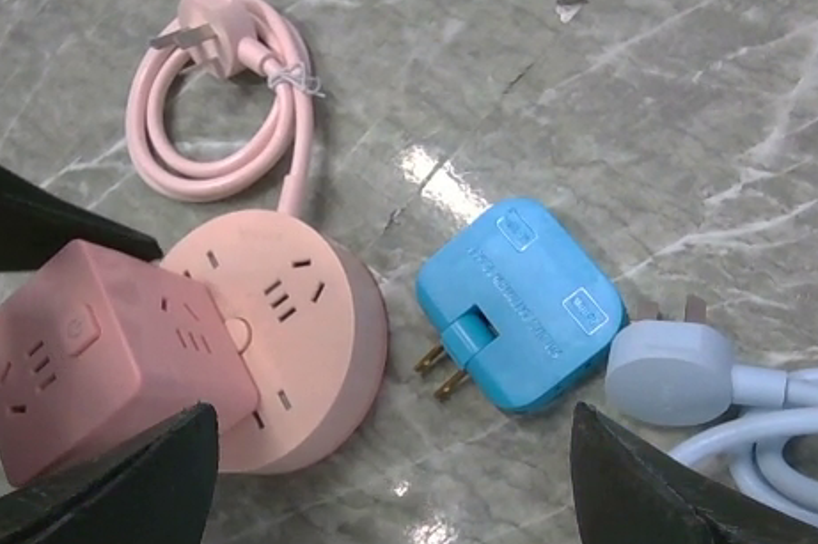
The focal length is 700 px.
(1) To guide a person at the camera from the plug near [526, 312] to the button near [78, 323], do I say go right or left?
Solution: Left
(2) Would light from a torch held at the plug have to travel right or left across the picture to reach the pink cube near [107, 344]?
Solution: Left
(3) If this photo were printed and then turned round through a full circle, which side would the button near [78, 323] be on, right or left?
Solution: Left
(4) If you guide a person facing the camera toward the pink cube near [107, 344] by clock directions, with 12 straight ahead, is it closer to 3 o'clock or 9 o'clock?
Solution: 3 o'clock
